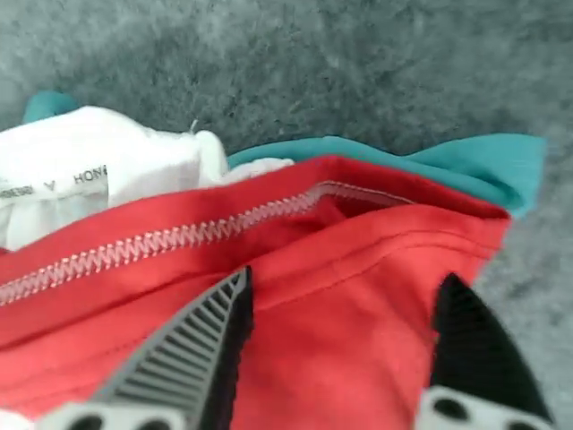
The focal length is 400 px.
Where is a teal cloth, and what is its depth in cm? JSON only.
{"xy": [48, 103], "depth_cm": 17.0}
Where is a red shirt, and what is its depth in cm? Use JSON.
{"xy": [349, 244], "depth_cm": 12.2}
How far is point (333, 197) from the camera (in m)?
0.14
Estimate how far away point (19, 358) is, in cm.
10.8
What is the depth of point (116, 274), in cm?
11.3
